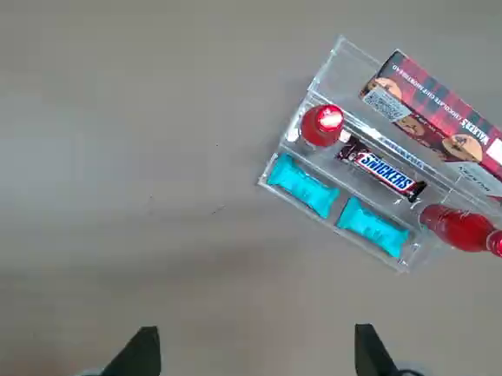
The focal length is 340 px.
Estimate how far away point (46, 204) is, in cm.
61.8
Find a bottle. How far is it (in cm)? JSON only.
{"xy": [470, 232], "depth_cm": 40.8}
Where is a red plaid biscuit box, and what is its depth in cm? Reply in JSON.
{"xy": [402, 91], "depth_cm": 35.9}
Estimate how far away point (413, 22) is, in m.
0.571
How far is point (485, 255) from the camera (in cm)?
62.2
